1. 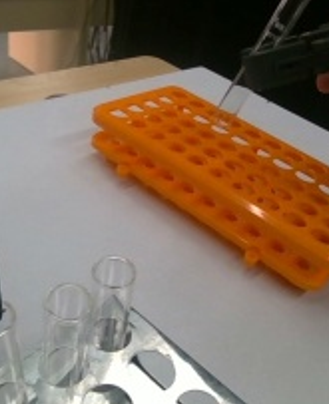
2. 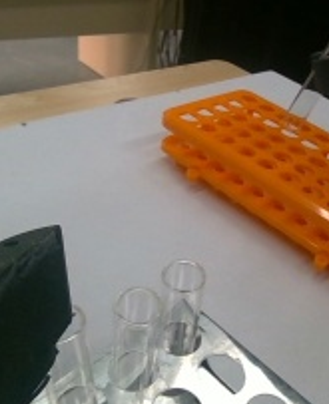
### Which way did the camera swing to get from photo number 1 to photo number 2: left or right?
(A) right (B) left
B

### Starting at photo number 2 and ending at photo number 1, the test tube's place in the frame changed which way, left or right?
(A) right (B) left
B

